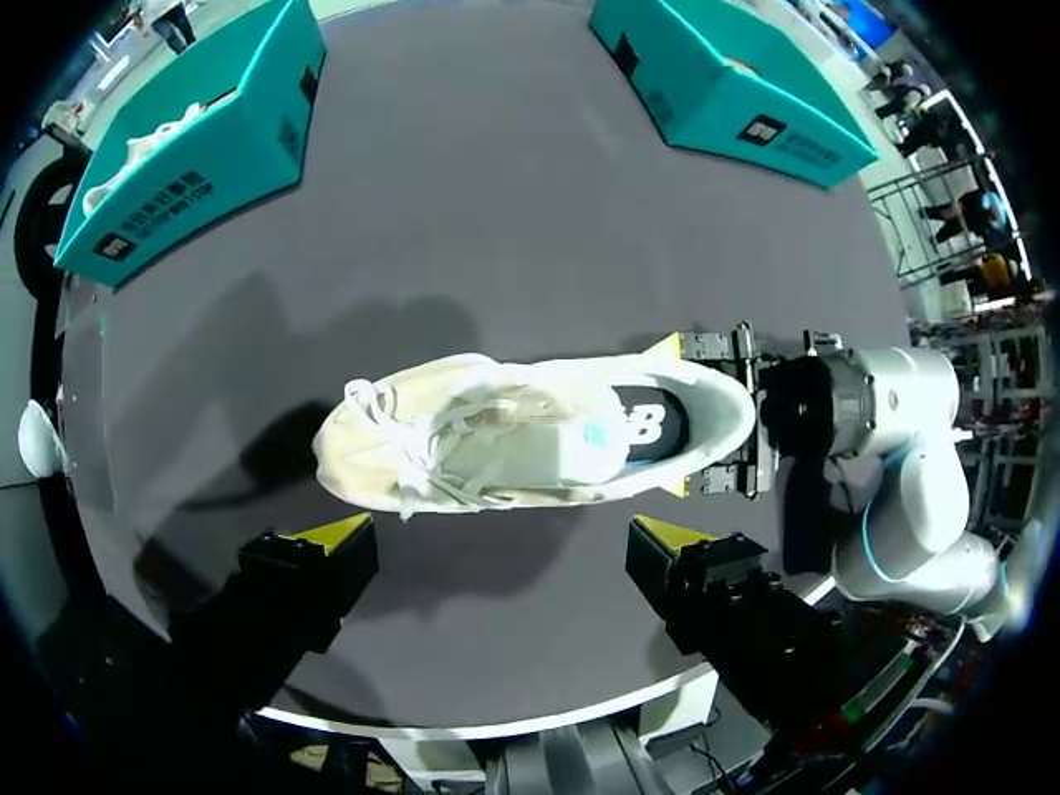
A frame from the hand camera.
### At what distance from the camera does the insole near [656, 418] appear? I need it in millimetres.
about 239 mm

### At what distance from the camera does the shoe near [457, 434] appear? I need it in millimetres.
about 188 mm

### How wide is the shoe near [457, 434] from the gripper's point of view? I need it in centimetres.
about 7.6 cm

